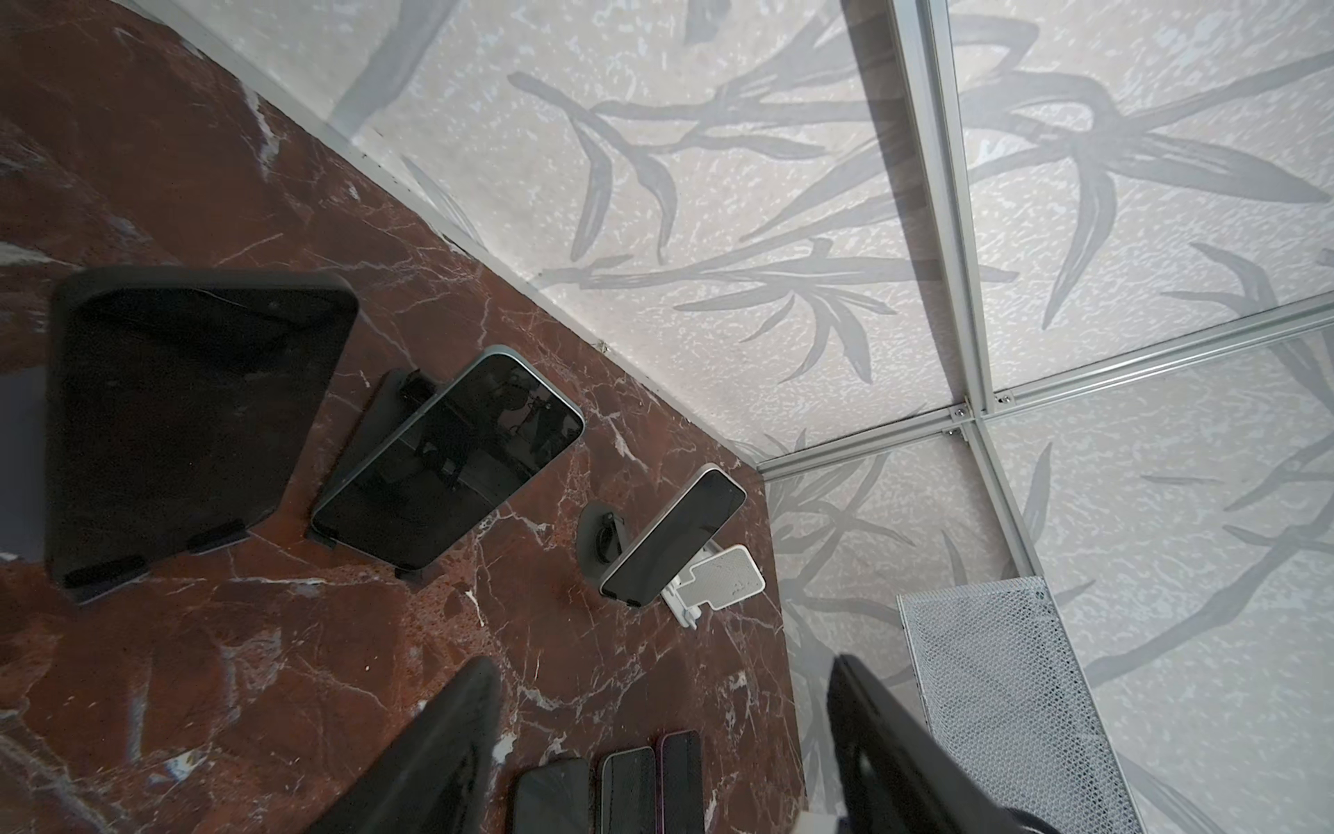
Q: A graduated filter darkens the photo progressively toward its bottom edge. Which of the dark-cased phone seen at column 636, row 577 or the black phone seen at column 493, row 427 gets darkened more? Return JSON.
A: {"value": "the dark-cased phone"}
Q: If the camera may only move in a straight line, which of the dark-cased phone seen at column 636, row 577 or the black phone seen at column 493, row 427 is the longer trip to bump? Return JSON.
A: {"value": "the dark-cased phone"}
